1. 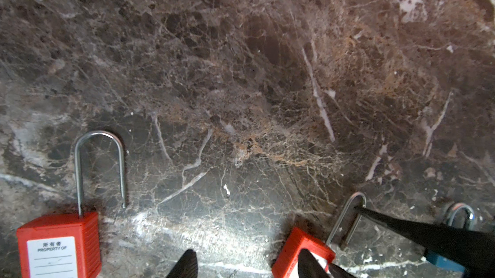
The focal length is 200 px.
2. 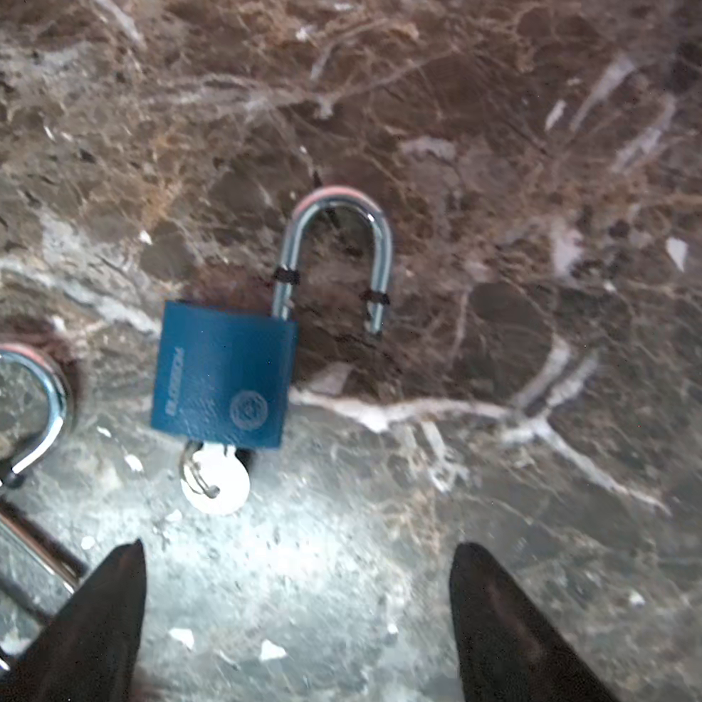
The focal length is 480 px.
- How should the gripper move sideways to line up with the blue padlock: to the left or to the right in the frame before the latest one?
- Right.
